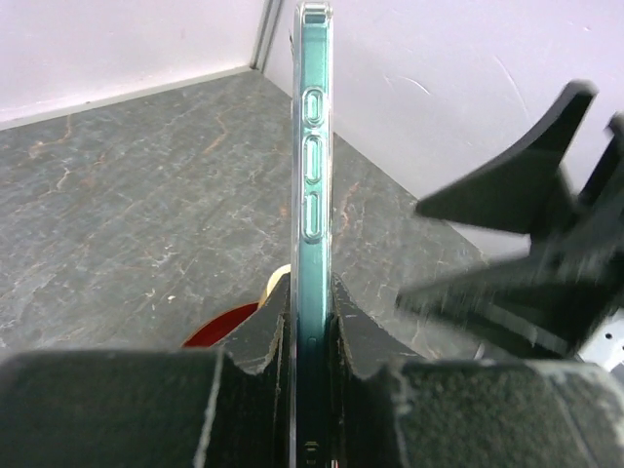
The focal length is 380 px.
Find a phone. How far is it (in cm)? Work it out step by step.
Location: (313, 136)
Edge pixels: (292, 234), (331, 234)
Size in the image = 331 − 292 = 39 px
True size ≈ 1.0 cm
Depth = focal length × true size ÷ size in the image = 380 × 1.0 ÷ 39 = 9.7 cm
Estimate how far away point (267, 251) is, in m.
0.56
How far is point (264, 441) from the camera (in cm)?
6.3
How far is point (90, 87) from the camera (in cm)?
62.2
